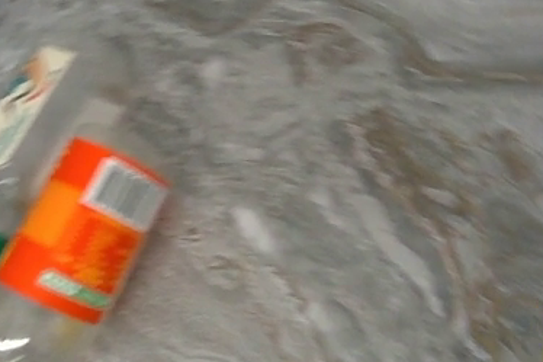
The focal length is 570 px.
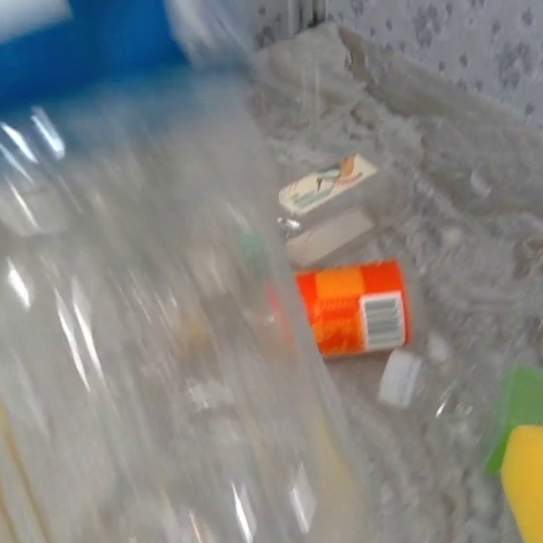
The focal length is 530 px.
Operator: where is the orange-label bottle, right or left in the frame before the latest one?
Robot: left
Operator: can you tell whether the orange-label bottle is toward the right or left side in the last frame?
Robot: right
